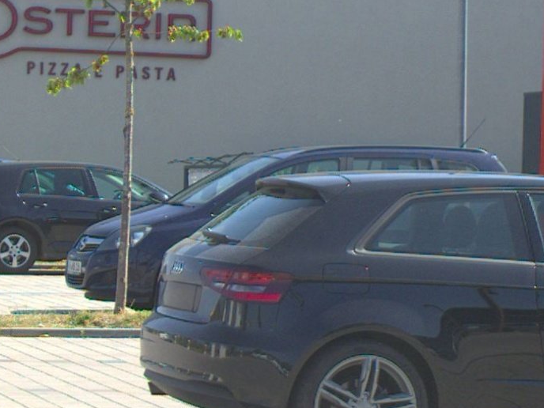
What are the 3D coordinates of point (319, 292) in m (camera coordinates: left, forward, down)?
(-0.22, 12.49, 0.40)

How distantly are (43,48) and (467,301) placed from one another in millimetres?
37226

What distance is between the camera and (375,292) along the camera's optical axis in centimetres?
1239

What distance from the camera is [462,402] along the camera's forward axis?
1260 centimetres

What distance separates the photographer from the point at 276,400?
12.4 metres

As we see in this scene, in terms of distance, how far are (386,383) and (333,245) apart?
2.21 feet

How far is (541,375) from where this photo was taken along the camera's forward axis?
12597mm

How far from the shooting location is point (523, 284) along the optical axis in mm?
12631

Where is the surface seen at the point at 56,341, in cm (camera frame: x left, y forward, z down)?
(174, 2184, 111)

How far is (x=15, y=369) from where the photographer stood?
18.8m

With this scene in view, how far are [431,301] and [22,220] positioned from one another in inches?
879

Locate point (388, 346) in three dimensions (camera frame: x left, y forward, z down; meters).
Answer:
(-0.55, 12.74, 0.67)

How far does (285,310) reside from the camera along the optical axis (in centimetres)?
1238

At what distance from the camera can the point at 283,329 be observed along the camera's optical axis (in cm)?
1244

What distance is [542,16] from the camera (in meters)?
51.8

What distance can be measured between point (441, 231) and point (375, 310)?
5.04 feet
